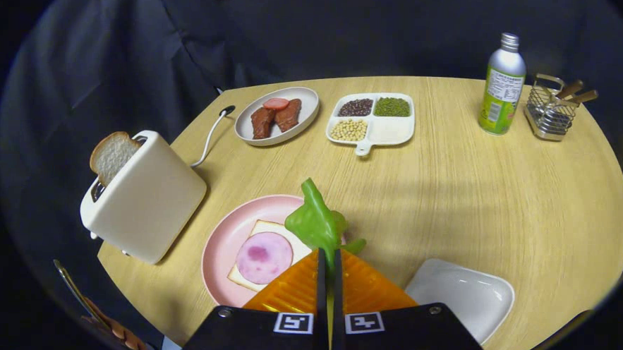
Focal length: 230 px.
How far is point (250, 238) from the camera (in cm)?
27.1
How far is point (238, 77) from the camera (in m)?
0.956
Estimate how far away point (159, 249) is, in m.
0.278
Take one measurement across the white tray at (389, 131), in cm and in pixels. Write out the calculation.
Physical span ≈ 16.2 cm
Edges: (327, 124), (414, 124)
Apparent span = 414 - 327 = 87 px
